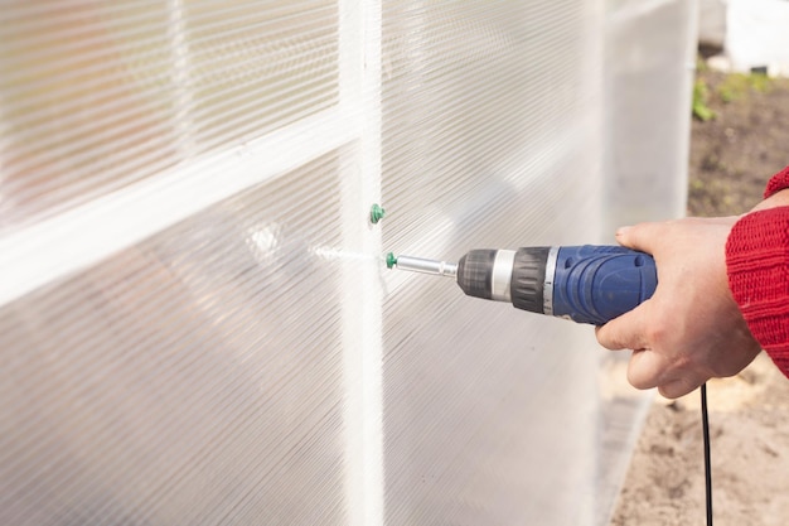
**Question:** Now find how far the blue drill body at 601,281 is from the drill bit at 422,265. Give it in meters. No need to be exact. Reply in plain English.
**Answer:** Straight-line distance, the drill bit at 422,265 to the blue drill body at 601,281: 0.13 m.

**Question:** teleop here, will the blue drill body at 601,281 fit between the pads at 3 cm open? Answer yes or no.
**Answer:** No.

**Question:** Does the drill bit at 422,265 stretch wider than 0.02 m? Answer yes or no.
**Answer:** No.

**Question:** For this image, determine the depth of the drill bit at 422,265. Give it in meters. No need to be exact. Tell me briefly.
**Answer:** The drill bit at 422,265 sits 0.90 m from the camera.

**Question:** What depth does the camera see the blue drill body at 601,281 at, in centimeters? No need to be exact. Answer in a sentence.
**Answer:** From where the picture was taken, the blue drill body at 601,281 is about 85 cm away.

